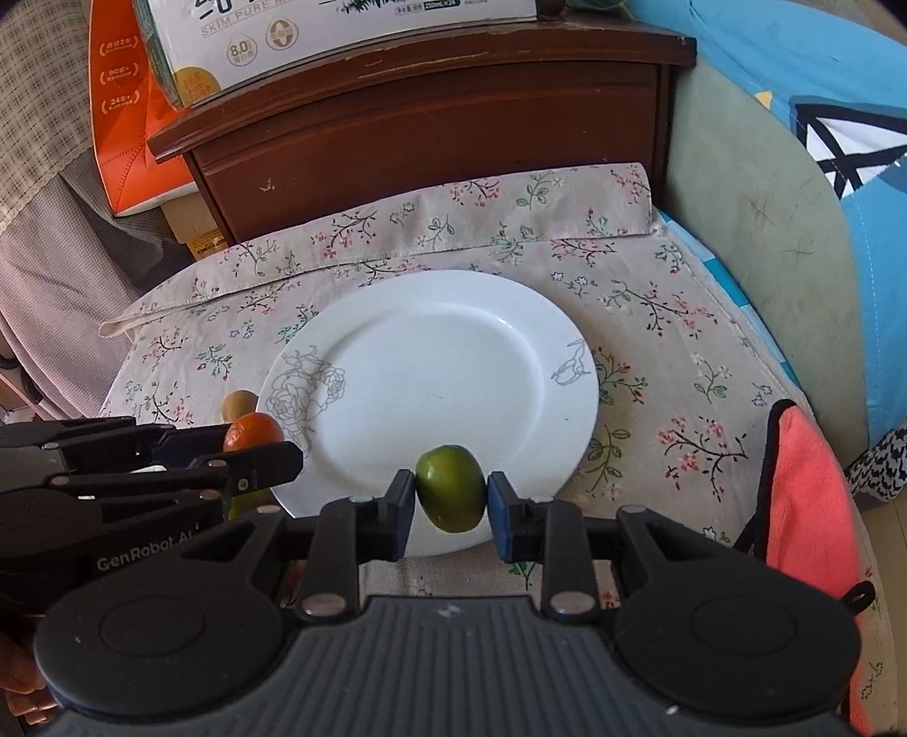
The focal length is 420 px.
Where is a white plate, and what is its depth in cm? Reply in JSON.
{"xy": [414, 364], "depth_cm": 26.8}
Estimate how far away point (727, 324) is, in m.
0.258
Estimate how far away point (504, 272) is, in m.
0.322
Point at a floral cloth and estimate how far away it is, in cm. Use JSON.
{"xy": [691, 382], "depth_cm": 23.6}
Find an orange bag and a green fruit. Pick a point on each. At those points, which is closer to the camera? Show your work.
Orange bag: at (124, 177), depth ≈ 36.7 cm
Green fruit: at (452, 490), depth ≈ 13.5 cm
Comparison: 13.5 < 36.7
Answer: green fruit
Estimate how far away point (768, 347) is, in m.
0.239
